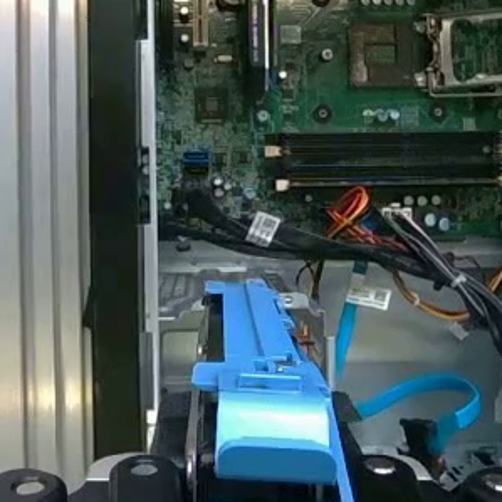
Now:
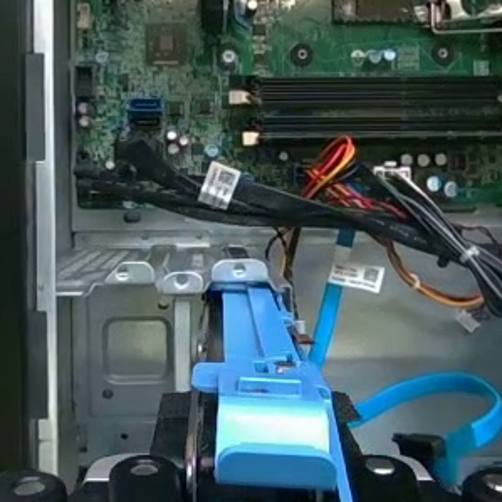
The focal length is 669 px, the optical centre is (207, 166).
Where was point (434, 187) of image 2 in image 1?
[430, 222]
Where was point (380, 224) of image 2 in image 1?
[388, 257]
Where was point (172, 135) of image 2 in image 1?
[218, 181]
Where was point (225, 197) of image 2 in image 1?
[267, 238]
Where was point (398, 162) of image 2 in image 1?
[402, 203]
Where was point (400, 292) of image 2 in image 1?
[403, 309]
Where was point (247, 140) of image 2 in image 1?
[279, 186]
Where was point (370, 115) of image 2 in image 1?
[378, 163]
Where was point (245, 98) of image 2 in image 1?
[278, 152]
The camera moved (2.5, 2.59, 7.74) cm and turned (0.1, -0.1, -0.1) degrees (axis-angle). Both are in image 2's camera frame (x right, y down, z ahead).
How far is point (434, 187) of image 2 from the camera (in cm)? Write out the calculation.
In image 1: (430, 222)
Lens distortion: small
Corrected for the turn = (430, 222) rotated by (-0.1, 0.1, 0.1) degrees = (431, 224)
Disparity in y = 224 − 187 = 37 px
Pixels from centre = 224 − 166 = 58 px
Depth = (focal length × move down − pixels from centre × move ahead) ÷ disparity = (669 × 2.59 − 58 × 7.74) ÷ 37 = (1732.71 − 448.92) ÷ 37 = 1283.79 ÷ 37 = 34.7 cm
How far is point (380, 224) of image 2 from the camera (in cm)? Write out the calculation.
In image 1: (388, 257)
Lens distortion: small
Corrected for the turn = (388, 257) rotated by (-0.1, 0.1, 0.1) degrees = (389, 259)
Disparity in y = 259 − 224 = 35 px
Pixels from centre = 259 − 166 = 93 px
Depth = (focal length × move down − pixels from centre × move ahead) ÷ disparity = (669 × 2.59 − 93 × 7.74) ÷ 35 = (1732.71 − 719.82) ÷ 35 = 1012.89 ÷ 35 = 28.9 cm
